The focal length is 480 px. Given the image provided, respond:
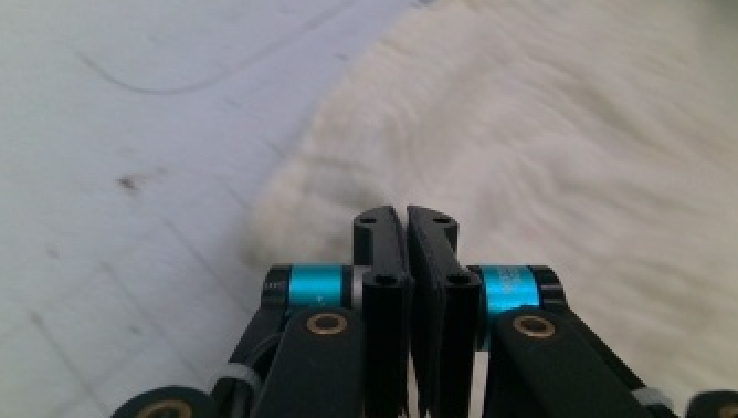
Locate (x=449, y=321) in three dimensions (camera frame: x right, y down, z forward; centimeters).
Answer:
(1.3, 1.9, 7.8)

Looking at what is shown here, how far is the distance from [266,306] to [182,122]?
9.0 cm

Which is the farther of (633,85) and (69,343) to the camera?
(633,85)

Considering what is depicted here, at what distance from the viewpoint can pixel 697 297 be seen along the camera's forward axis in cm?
15.2

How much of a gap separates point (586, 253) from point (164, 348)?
0.415 feet

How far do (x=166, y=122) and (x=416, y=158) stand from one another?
0.263 feet

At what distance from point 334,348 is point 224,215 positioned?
83mm

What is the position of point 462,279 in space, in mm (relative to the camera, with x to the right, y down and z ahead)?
(16, 12, 81)

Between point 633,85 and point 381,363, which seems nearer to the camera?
point 381,363

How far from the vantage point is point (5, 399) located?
106 millimetres

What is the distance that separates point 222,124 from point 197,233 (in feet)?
0.13

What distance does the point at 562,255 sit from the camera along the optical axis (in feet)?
0.49

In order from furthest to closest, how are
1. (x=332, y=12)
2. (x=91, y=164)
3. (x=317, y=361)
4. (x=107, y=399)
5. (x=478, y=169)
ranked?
1. (x=332, y=12)
2. (x=478, y=169)
3. (x=91, y=164)
4. (x=107, y=399)
5. (x=317, y=361)

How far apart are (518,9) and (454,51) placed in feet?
0.14

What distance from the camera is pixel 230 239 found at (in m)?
0.13

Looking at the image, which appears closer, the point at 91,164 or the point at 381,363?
the point at 381,363

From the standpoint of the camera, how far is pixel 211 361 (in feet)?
0.39

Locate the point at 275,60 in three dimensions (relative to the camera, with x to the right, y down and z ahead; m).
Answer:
(-0.033, -0.052, 0.169)

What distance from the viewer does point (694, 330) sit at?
0.15m

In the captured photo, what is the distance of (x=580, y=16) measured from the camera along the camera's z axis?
210mm

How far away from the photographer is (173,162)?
0.469ft

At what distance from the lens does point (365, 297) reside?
7.9 cm

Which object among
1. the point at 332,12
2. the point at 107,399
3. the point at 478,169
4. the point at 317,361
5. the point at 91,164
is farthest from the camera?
the point at 332,12
